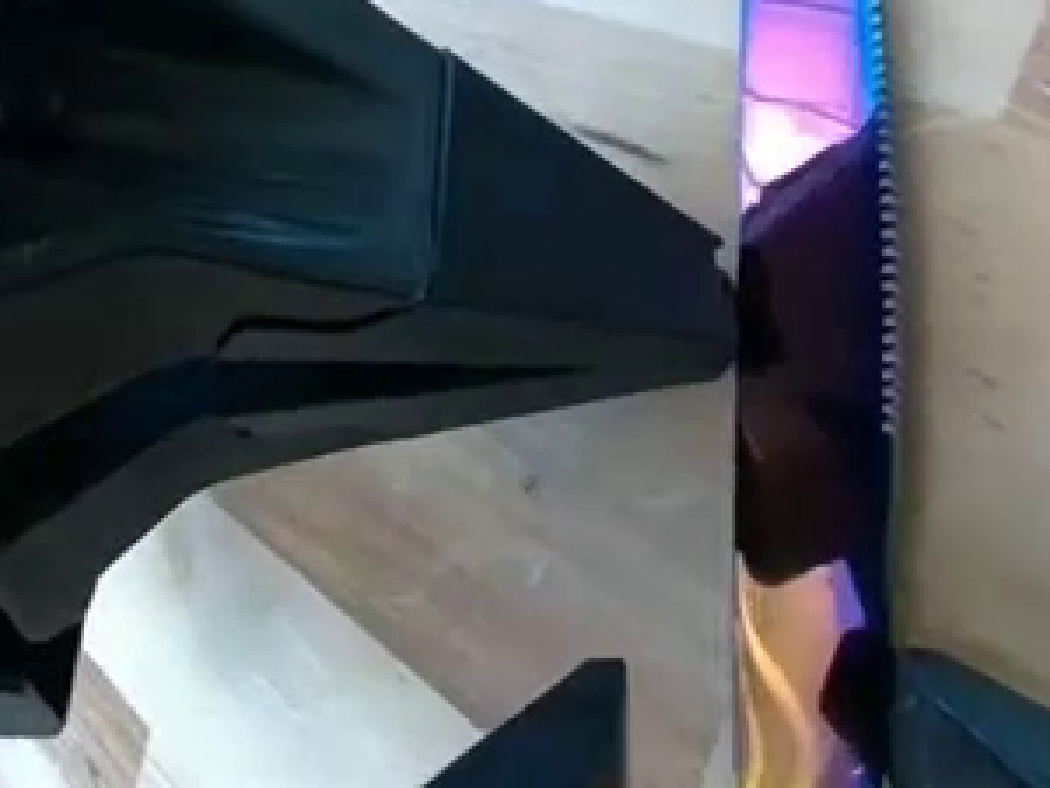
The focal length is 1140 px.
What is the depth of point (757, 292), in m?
0.112
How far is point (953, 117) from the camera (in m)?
0.106
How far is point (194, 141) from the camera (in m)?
0.087
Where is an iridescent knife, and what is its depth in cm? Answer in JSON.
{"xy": [817, 404], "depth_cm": 11.0}
